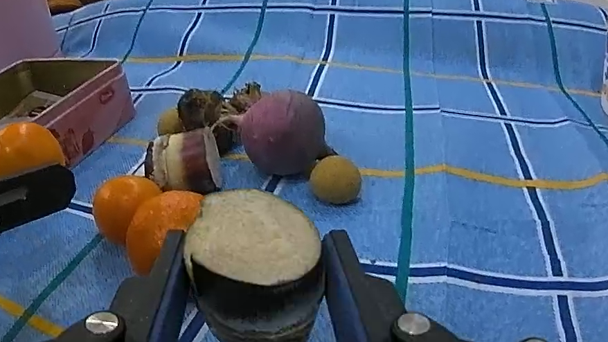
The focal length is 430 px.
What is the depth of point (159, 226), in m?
0.17
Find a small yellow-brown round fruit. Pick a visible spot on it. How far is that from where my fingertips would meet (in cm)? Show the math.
Where the fingertips would meet: pixel (257, 250), depth ≈ 12.9 cm
Small yellow-brown round fruit: pixel (335, 179), depth ≈ 21.8 cm
Ahead = object depth − fingertip depth = 21.8 − 12.9 = 8.9 cm
Right of the fingertips ≈ 4.2 cm
Down from the fingertips ≈ -1.2 cm
Total distance = √(ahead² + right² + down²) = √(8.9² + 4.2² + (-1.2)²) = 9.9 cm
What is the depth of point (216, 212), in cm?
11.6
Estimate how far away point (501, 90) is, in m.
0.32
